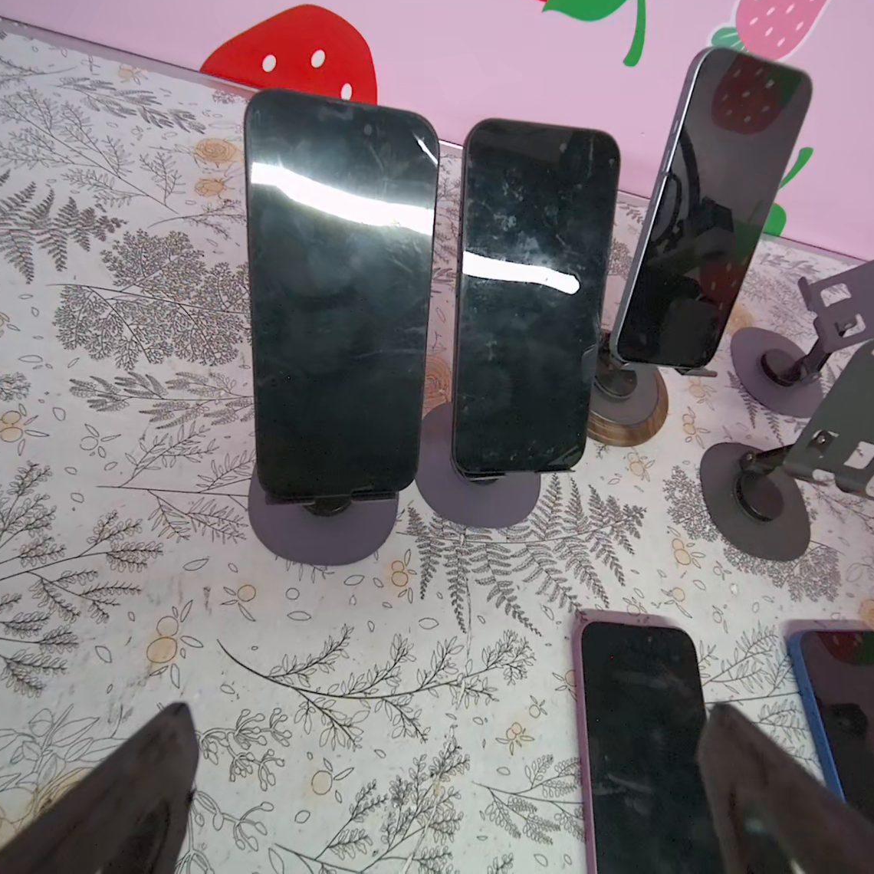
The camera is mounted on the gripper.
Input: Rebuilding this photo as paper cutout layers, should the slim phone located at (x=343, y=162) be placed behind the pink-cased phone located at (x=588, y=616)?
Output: no
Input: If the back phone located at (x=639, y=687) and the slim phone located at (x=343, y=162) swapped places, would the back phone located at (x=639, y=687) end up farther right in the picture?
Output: no
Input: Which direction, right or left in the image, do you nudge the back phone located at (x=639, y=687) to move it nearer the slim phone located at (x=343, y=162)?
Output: left
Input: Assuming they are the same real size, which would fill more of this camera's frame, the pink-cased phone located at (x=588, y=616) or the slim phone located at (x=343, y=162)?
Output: the slim phone
